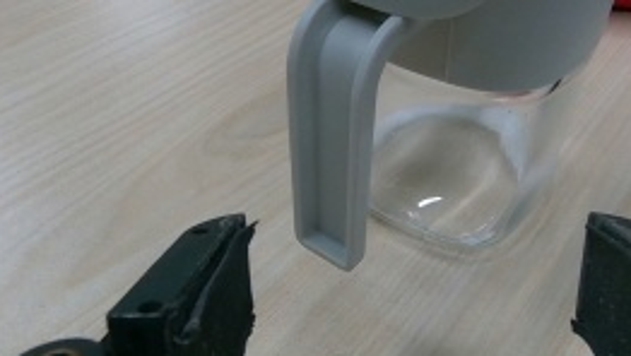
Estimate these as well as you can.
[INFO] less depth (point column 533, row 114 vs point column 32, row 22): Point column 533, row 114
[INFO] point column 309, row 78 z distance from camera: 12 cm
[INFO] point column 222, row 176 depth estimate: 22 cm
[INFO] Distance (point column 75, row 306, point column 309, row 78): 11 cm
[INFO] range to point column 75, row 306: 17 cm
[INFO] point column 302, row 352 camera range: 16 cm
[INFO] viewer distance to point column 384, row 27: 11 cm
